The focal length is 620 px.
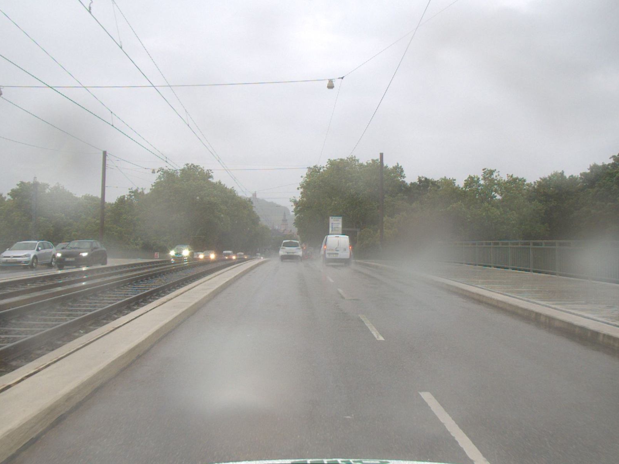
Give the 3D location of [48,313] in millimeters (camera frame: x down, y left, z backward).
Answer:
(1448, 4889, -11689)

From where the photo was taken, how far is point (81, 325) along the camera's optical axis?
31.6ft

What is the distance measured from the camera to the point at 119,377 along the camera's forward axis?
6.68m

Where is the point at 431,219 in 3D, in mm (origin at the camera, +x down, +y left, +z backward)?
(-1448, -14770, -75492)

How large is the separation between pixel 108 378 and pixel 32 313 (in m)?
5.89

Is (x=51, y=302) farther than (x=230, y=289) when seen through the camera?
No

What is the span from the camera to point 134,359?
7412 millimetres

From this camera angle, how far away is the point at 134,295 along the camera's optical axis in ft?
50.8

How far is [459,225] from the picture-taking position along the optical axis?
75.9m

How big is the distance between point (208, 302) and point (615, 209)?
56.1 m

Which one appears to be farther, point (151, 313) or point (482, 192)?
point (482, 192)

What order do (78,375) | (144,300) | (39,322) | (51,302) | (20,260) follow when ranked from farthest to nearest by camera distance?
1. (20,260)
2. (144,300)
3. (51,302)
4. (39,322)
5. (78,375)

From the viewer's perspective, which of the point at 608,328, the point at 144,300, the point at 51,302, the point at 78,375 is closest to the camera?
the point at 78,375

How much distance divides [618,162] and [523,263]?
55.6 m

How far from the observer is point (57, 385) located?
18.3 ft

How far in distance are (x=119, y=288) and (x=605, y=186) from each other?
5710cm

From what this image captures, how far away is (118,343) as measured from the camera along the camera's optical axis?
25.0 feet

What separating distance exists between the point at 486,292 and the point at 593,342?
612 cm

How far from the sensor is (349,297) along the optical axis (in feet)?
50.3

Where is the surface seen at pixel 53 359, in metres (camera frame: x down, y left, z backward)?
(1.29, 2.73, -6.64)

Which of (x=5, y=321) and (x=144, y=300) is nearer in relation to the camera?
(x=5, y=321)

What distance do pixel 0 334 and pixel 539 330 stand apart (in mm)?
8572

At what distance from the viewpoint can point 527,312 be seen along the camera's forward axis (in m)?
12.4
